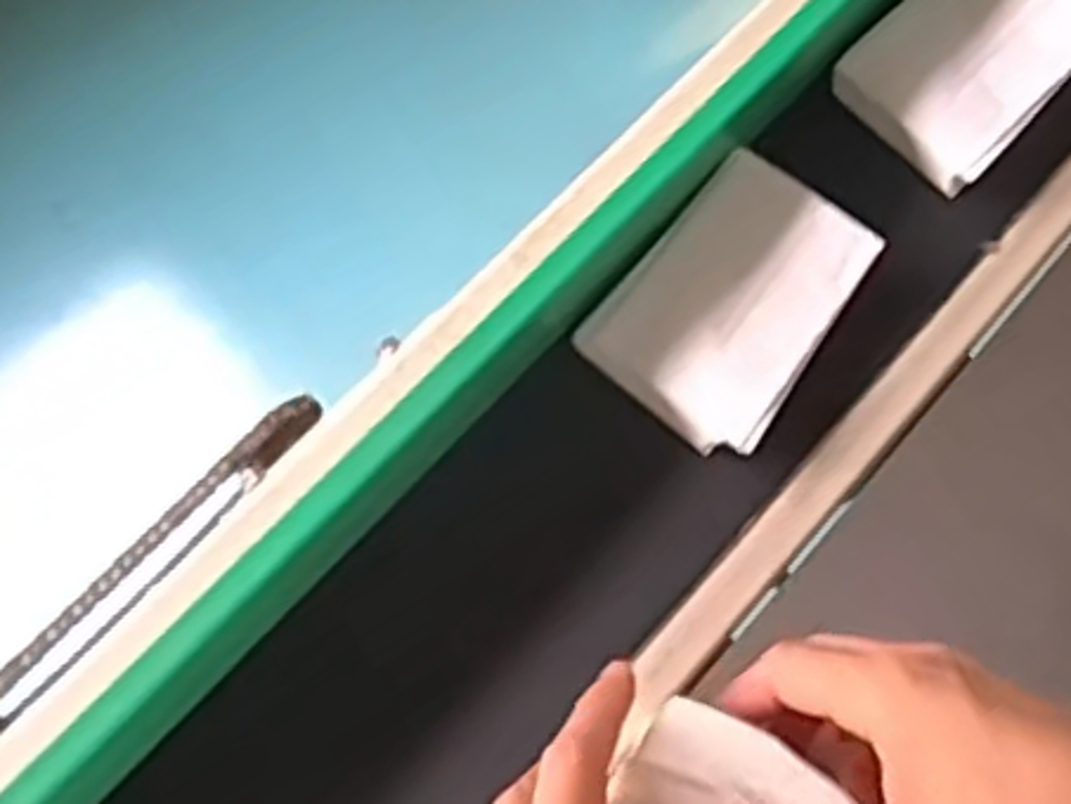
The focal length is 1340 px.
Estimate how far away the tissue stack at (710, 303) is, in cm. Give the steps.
Edges: (814, 190), (651, 413)
Real size: about 10.7 cm
Size in the image = sqrt((814 - 651)^2 + (413 - 190)^2) = 276 px
Depth = focal length * real size / size in the image = 1340 * 10.7 / 276 = 51.9 cm
